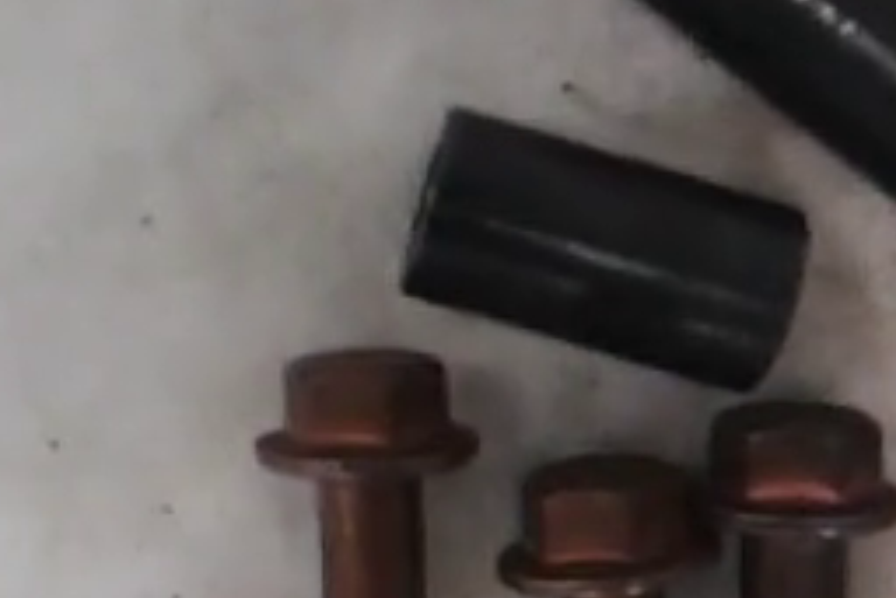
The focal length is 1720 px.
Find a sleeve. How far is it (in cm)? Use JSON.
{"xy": [607, 246], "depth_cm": 15.0}
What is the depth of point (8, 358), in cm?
16.4
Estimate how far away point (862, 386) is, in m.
0.17
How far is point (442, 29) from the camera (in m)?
0.16
